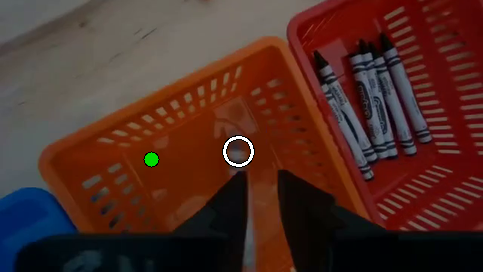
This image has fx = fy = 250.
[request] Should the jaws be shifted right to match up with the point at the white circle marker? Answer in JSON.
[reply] {"estimate": false}
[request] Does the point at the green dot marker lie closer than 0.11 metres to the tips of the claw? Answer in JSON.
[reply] {"estimate": true}
